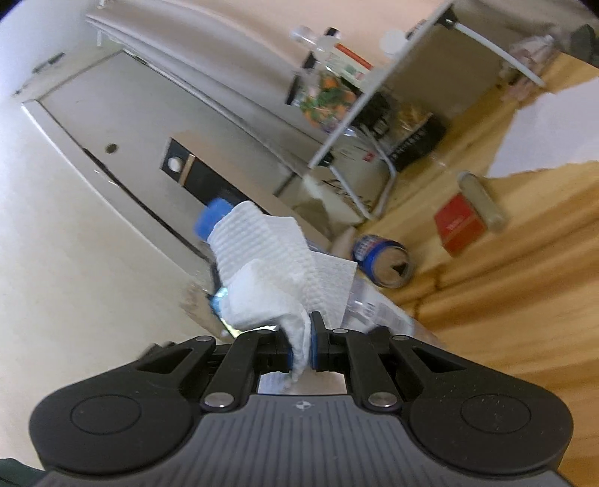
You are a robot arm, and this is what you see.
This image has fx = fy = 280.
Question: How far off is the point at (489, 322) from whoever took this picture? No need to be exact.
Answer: around 18 cm

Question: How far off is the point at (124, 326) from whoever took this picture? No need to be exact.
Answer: around 56 cm

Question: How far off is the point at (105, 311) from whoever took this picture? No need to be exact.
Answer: around 55 cm

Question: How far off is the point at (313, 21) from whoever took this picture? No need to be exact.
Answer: around 53 cm

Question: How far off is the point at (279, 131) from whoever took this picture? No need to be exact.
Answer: around 82 cm

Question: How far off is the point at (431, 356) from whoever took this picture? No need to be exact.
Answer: around 7 cm

